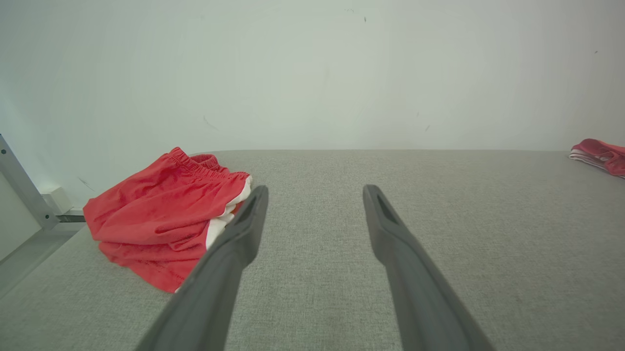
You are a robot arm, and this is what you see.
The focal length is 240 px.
Operator: what depth is the spot at (259, 96) at
1: 59.1 centimeters
2: 40.5 centimeters
3: 86.3 centimeters
Robot: 1: 59.1 centimeters
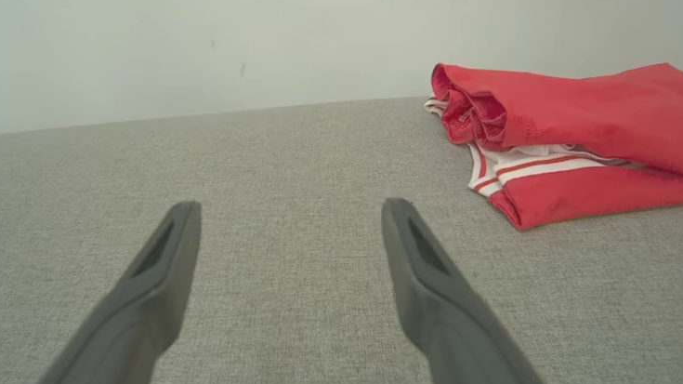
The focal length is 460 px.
Operator: what depth is the spot at (117, 86) at
1: 117.8 centimeters
2: 15.9 centimeters
3: 60.4 centimeters
4: 31.0 centimeters
Robot: 3: 60.4 centimeters
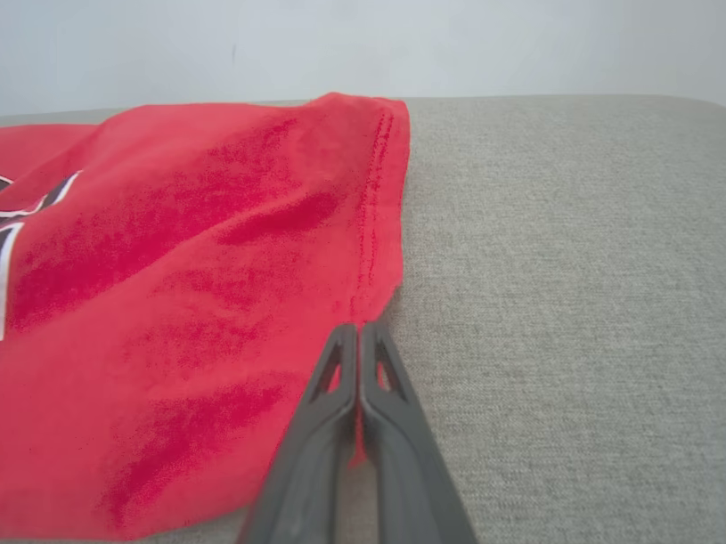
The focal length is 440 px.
Operator: what depth is the spot at (87, 12) at
1: 26.6 centimeters
2: 47.6 centimeters
Robot: 2: 47.6 centimeters
